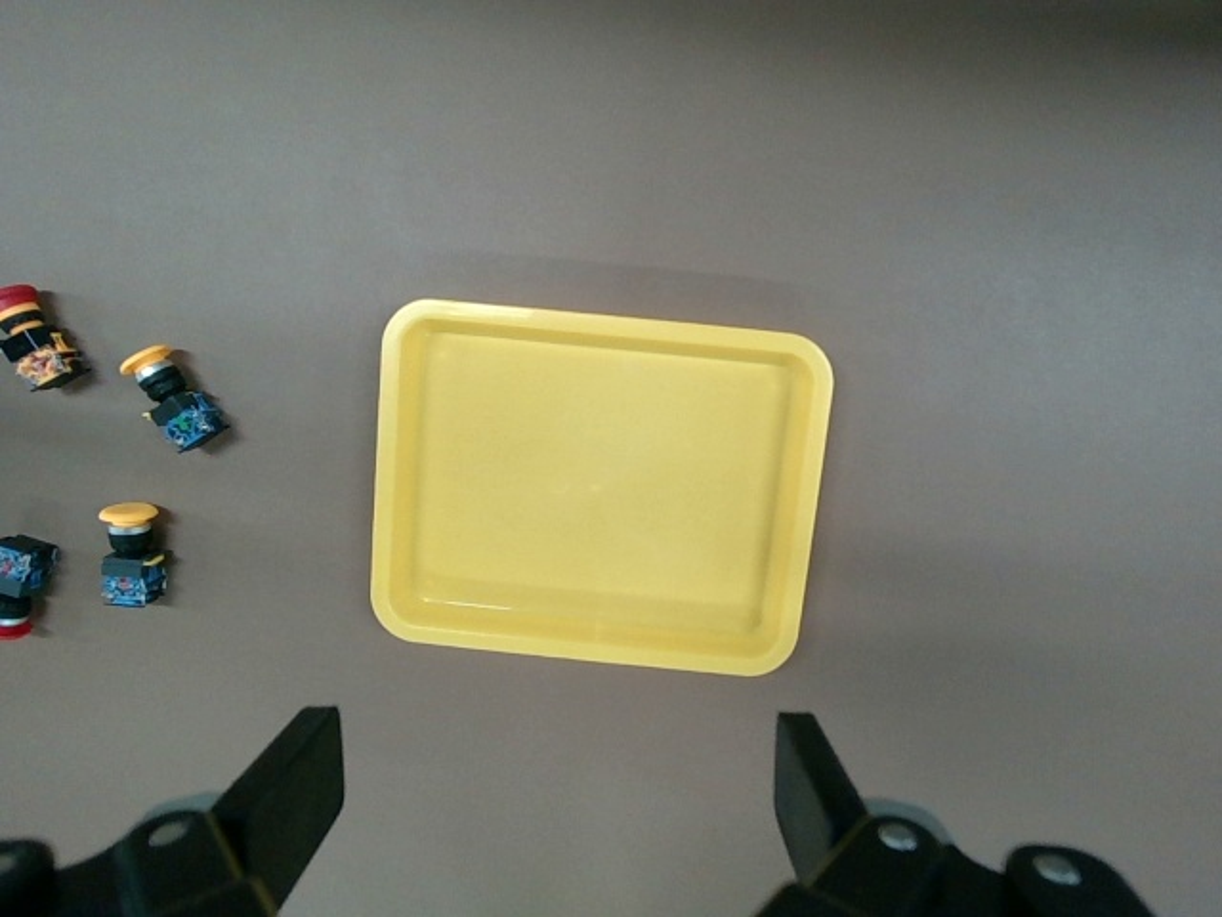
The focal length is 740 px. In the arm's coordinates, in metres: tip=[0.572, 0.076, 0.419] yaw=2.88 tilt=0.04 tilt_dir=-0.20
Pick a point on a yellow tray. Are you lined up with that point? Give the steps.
Yellow tray: pixel (602, 490)
Spot straight below the gripper: (618, 473)
Offset right in the image: about -0.013 m
Offset up in the image: about -0.013 m
Image right, in the arm's axes = (cos(yaw), sin(yaw)) = (cos(2.88), sin(2.88)) = (-0.966, 0.259)
Image up, in the arm's axes = (-sin(yaw), cos(yaw)) = (-0.259, -0.966)
Move = offset right * image right + offset up * image up = -0.013 * (-0.966, 0.259) + (-0.013) * (-0.259, -0.966) = (0.016, 0.009) m
New position = tip + move = (0.572, 0.076) + (0.016, 0.009) = (0.588, 0.085) m
Distance to move = sqrt(0.016^2 + 0.009^2) = 0.018 m
Lined up (within 0.02 m)? 0.018 < 0.02, so yes
